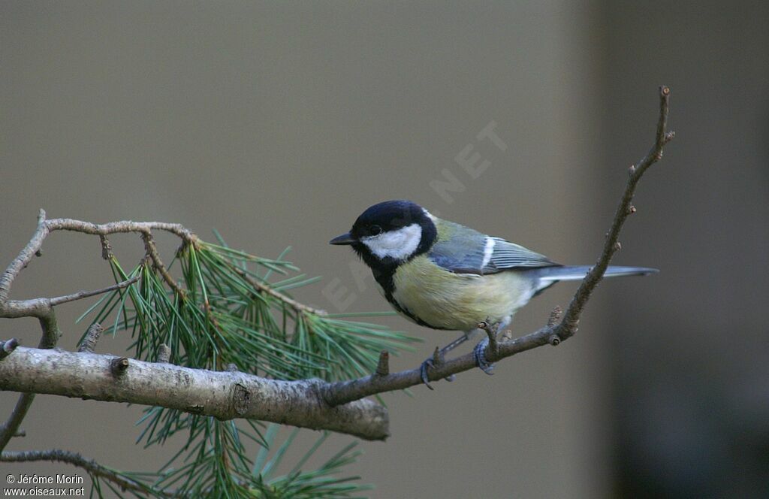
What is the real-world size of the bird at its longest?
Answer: 13.5 cm
